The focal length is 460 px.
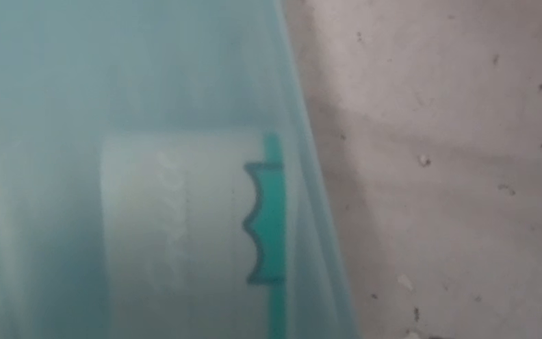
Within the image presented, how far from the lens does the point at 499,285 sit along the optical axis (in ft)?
0.397

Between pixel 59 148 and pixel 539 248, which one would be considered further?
pixel 539 248

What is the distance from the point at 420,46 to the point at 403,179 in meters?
0.029

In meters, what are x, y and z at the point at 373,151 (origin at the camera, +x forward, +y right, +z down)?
(0.112, 0.023, -0.005)

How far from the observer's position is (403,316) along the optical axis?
0.392ft

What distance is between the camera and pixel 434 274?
11.9 centimetres

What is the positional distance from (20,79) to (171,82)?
0.112 ft

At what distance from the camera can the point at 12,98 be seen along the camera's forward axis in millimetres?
96

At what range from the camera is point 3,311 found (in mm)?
104

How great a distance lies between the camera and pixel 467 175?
0.116 metres

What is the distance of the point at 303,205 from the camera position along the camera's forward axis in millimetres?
112

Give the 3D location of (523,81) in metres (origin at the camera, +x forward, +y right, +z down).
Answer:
(0.114, 0.057, -0.020)

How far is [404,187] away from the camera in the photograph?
11.5 cm

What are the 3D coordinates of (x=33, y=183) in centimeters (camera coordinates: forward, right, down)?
(10.0, -5.5, 0.3)

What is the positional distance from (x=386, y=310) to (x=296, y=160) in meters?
0.039

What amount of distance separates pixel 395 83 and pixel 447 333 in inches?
2.21

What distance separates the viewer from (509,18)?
111mm

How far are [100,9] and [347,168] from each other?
0.067 meters

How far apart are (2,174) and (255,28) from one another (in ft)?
0.219
